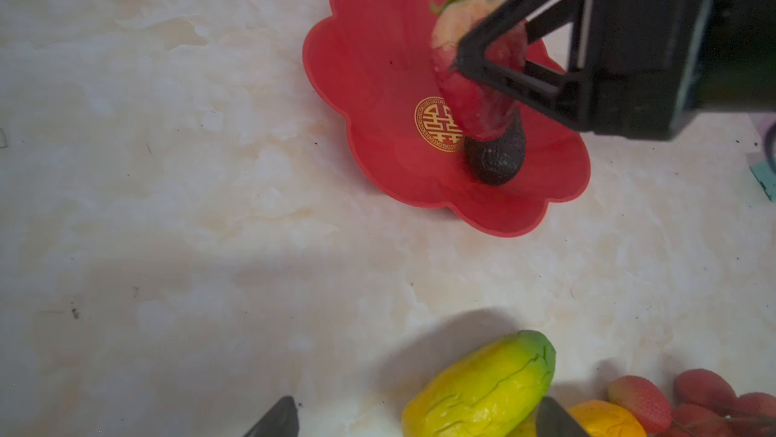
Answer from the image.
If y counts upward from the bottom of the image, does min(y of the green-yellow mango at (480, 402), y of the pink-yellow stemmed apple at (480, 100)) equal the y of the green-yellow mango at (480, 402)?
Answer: yes
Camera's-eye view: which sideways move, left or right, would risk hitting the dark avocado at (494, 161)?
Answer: right
